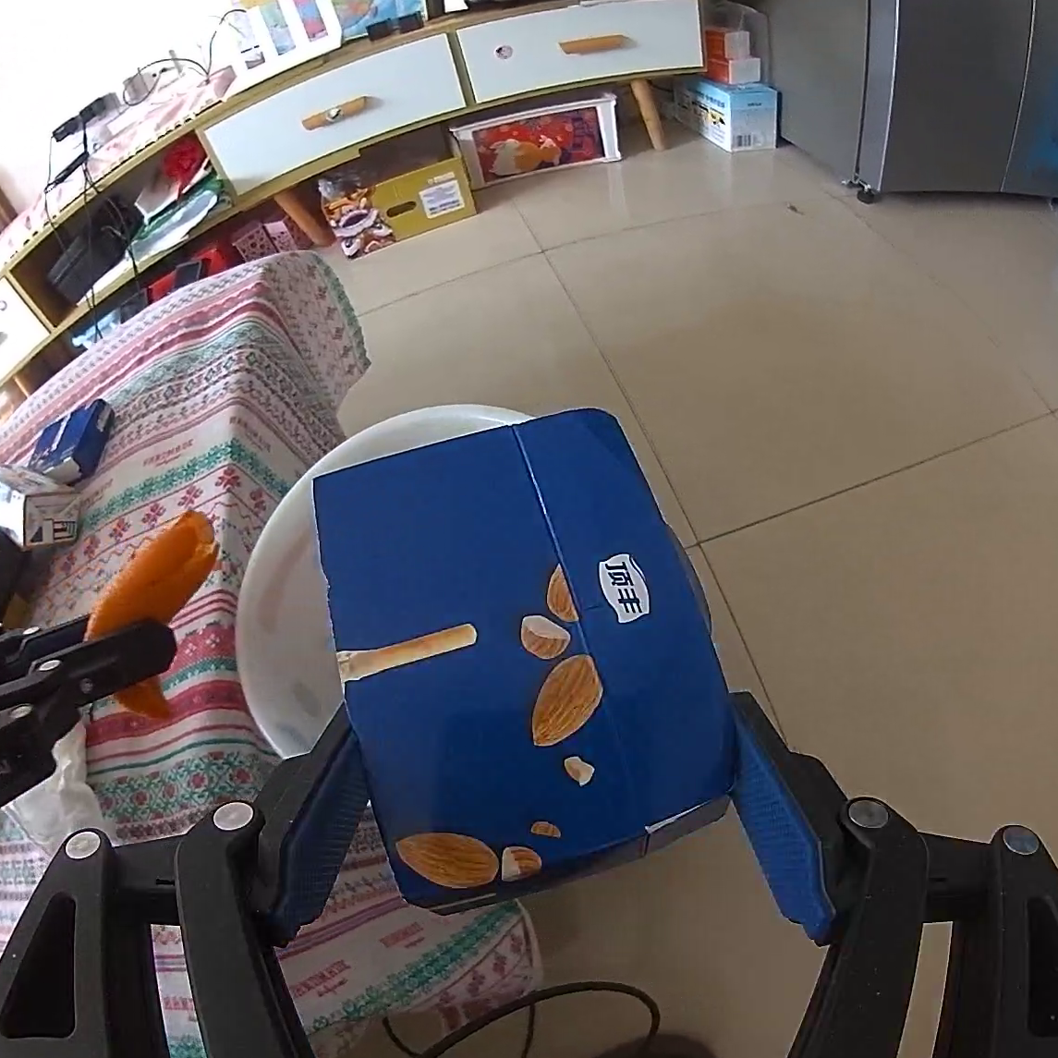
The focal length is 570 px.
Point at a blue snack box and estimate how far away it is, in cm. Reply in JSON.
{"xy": [509, 785], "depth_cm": 9.5}
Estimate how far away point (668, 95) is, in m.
1.04
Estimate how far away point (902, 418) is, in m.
0.58
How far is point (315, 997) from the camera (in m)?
0.16
